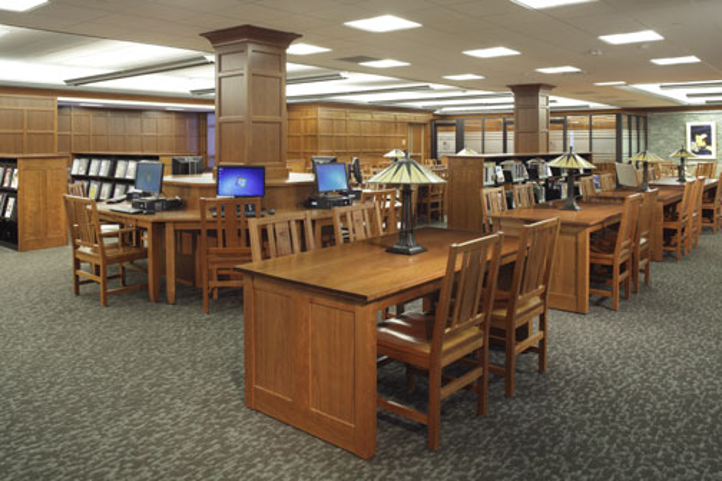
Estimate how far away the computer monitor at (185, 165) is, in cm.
755.1
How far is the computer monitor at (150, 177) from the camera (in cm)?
644.1
